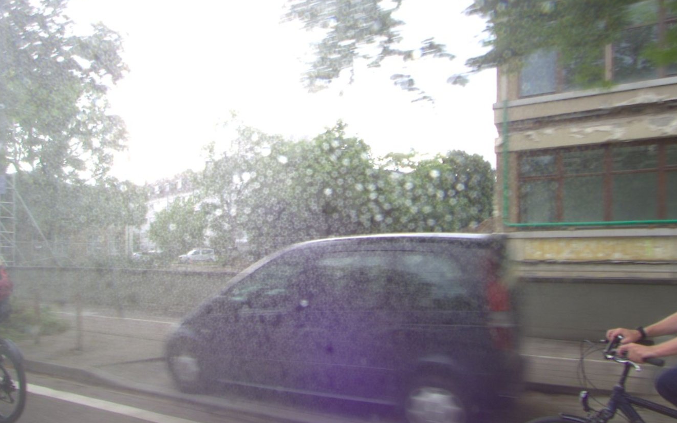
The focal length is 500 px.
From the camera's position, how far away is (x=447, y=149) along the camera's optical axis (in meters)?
69.4

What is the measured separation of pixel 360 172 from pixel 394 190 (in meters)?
33.8

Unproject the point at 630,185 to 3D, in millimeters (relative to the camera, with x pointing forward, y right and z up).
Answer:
(21634, 11595, 957)

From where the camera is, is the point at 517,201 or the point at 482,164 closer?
the point at 517,201

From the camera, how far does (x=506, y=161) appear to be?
17.6 m

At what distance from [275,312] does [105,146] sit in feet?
118

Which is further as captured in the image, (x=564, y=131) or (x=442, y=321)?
(x=564, y=131)

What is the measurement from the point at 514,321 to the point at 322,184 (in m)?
33.3

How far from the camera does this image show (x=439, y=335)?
4493mm

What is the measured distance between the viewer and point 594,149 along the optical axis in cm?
1691

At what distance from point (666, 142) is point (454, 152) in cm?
5392

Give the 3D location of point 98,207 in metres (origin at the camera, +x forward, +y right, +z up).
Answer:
(32.66, -16.17, 0.34)

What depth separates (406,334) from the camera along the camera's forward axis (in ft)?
15.1

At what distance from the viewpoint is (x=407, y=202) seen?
64814 millimetres

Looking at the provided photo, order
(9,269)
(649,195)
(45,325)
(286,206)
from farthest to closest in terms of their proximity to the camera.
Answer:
(286,206) > (649,195) > (45,325) > (9,269)

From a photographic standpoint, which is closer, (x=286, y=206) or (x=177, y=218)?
(x=286, y=206)

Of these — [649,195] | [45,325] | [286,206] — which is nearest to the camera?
[45,325]

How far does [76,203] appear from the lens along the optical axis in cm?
3236

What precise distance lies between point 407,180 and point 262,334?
60.4 metres

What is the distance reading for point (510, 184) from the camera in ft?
58.0

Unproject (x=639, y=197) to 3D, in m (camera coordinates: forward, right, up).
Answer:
(21.48, 11.88, 0.45)

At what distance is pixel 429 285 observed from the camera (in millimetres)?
5468

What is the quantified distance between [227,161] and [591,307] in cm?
4080
